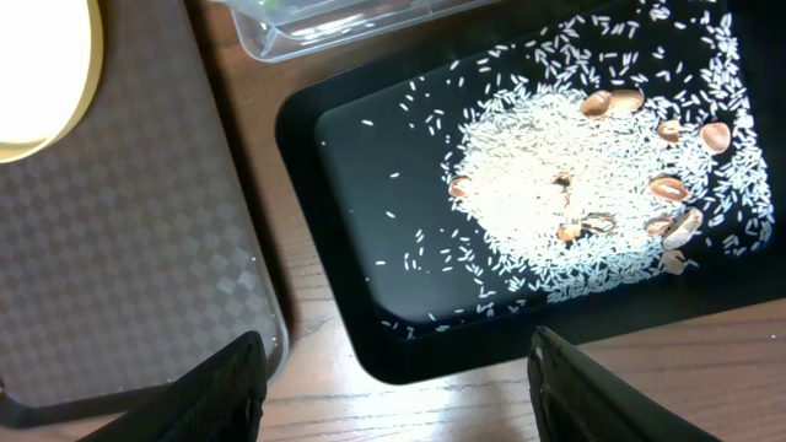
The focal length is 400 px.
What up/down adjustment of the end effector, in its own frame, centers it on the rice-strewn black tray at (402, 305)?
down by 9.7 cm
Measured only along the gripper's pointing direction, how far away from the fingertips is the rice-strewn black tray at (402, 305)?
15.5 cm
